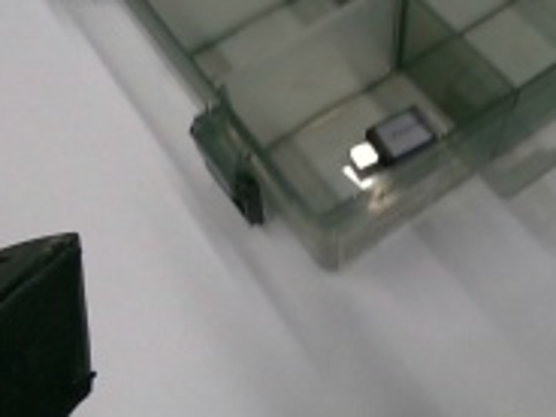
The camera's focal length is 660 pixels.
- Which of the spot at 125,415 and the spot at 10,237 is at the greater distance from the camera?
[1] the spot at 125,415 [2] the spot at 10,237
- [2] the spot at 10,237
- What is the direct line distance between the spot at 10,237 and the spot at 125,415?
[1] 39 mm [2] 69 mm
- [2] 69 mm
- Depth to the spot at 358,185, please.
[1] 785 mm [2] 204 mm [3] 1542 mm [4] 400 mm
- [2] 204 mm
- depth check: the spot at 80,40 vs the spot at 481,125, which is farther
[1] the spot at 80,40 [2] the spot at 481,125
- [1] the spot at 80,40
